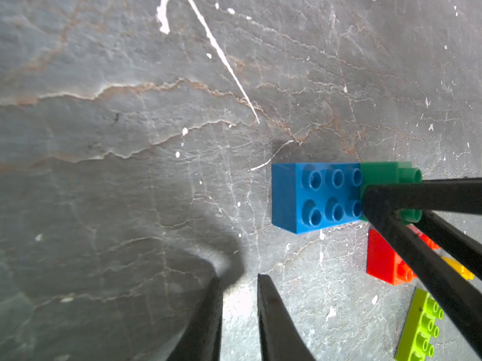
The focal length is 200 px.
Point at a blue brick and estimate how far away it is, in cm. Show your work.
Pixel: (314, 191)
Opposite edges: (316, 163), (317, 229)
Size in pixels = √((317 − 316)² + (229 − 163)²) = 66 px
Real size ≈ 3.0 cm
Distance from the camera = focal length × real size ÷ size in pixels = 200 × 3.0 ÷ 66 = 9.1 cm
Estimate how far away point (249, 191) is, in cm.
10.5
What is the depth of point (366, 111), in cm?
15.3
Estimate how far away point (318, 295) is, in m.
0.130
